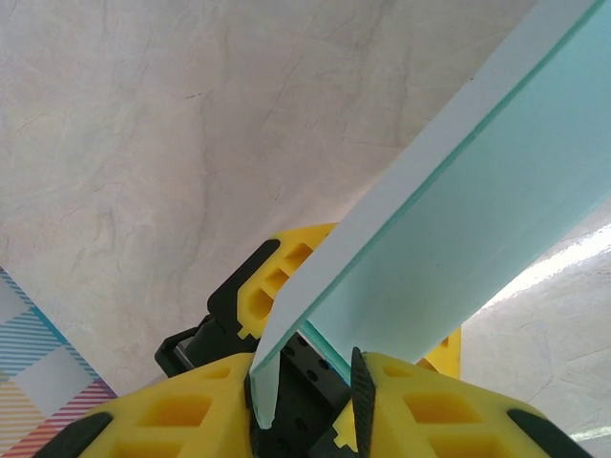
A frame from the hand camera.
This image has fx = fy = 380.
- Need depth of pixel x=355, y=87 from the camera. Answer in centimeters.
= 26.2
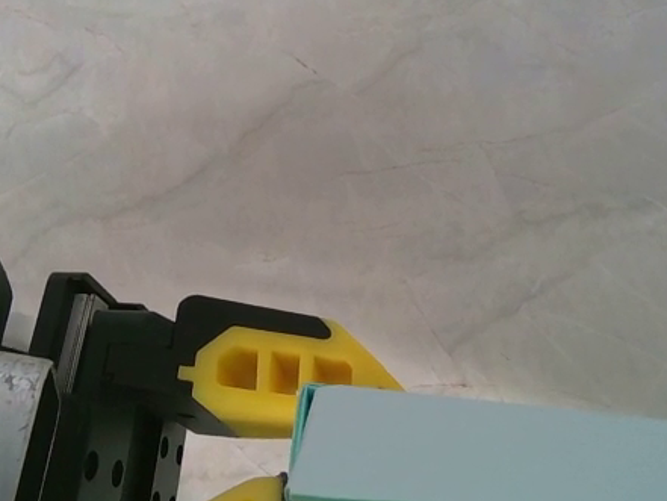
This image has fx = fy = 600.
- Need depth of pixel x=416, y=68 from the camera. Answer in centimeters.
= 32.1
